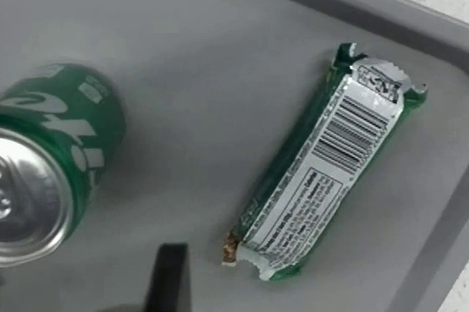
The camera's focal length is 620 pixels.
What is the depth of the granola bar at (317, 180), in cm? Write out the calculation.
Actual size ≈ 13.2 cm
Opposite edges: (260, 278), (387, 62)
Size in pixels = sqrt((387 - 260)^2 + (278 - 62)^2) = 251 px
Depth = focal length * actual size / size in pixels = 620 * 13.2 / 251 = 32.6 cm
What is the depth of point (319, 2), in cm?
28.6
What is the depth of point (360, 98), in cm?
28.8
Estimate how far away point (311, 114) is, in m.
0.299
